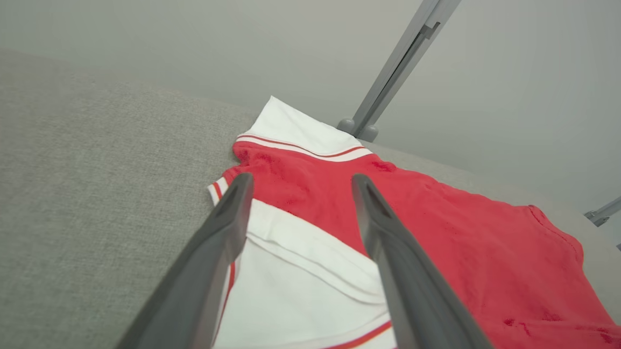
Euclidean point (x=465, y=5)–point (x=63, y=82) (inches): 24.5
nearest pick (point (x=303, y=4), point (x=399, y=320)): point (x=399, y=320)
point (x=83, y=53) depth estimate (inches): 19.6
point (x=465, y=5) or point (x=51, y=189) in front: point (x=51, y=189)
